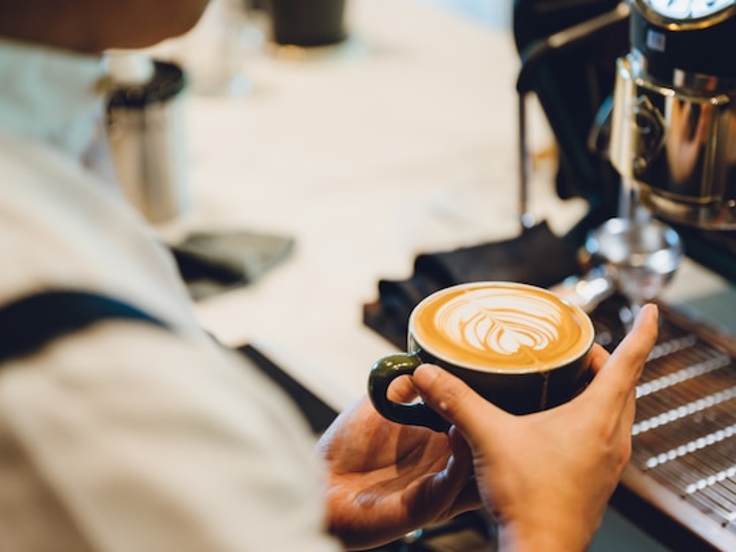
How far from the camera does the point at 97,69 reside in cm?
63

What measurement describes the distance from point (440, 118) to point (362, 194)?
388 mm

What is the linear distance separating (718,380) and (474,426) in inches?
18.1

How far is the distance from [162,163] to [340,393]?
0.59 m

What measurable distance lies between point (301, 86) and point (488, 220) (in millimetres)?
727

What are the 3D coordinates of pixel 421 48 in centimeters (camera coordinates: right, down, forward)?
(12, -54, 246)

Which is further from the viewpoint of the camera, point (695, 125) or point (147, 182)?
point (147, 182)

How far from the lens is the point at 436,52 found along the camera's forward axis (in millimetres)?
2431

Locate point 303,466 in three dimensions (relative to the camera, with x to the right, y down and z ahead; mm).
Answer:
(-34, 101, 554)

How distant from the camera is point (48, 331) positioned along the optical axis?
461 mm

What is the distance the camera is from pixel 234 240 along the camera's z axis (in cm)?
152

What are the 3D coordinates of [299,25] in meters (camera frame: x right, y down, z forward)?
(-0.15, -0.56, 2.34)

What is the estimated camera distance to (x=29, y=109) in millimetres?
568

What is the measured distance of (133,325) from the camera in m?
0.48

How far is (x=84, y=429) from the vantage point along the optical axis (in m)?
0.47

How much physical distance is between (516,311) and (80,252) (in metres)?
0.43

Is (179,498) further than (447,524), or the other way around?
(447,524)

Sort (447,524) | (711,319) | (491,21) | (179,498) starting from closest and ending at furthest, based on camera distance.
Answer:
1. (179,498)
2. (447,524)
3. (711,319)
4. (491,21)

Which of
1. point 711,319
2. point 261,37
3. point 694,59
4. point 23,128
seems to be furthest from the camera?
point 261,37

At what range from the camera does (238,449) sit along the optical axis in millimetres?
502

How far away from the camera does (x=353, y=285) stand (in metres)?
1.44

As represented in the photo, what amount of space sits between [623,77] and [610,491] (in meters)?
0.45

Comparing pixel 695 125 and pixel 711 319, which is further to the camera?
pixel 711 319
